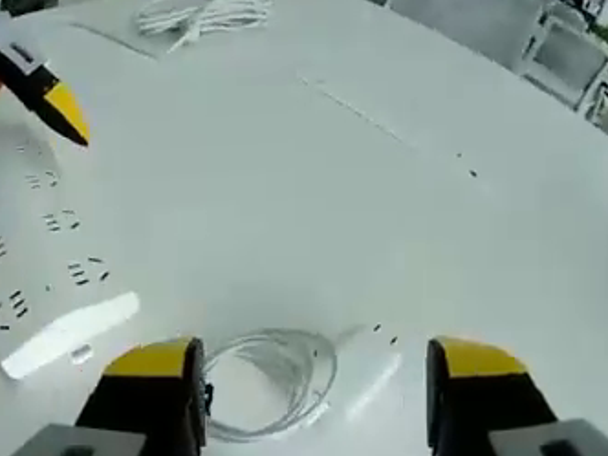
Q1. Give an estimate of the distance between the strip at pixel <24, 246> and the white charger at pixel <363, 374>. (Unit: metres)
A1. 0.218 m

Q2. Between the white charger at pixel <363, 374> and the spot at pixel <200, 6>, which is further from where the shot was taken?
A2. the spot at pixel <200, 6>

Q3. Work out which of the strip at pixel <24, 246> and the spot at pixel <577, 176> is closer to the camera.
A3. the strip at pixel <24, 246>

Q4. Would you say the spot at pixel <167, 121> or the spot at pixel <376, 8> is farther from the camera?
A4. the spot at pixel <376, 8>

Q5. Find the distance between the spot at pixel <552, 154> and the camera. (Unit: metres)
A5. 0.513 m

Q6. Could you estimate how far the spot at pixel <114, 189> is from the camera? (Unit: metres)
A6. 0.277 m

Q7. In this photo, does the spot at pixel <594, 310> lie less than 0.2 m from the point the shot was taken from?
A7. no

